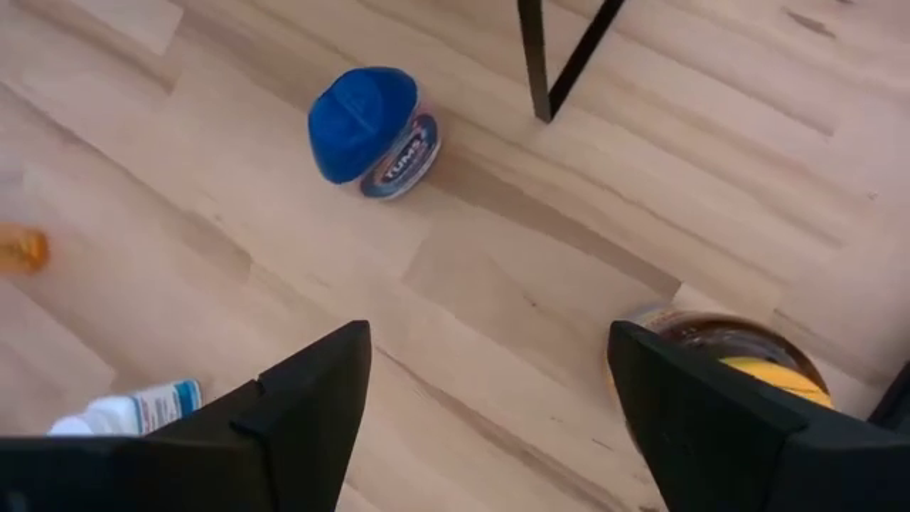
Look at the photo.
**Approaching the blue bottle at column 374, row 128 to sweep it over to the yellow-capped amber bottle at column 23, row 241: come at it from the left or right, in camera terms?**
Right

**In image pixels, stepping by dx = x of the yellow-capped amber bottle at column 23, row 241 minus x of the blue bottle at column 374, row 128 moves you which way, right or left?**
Left

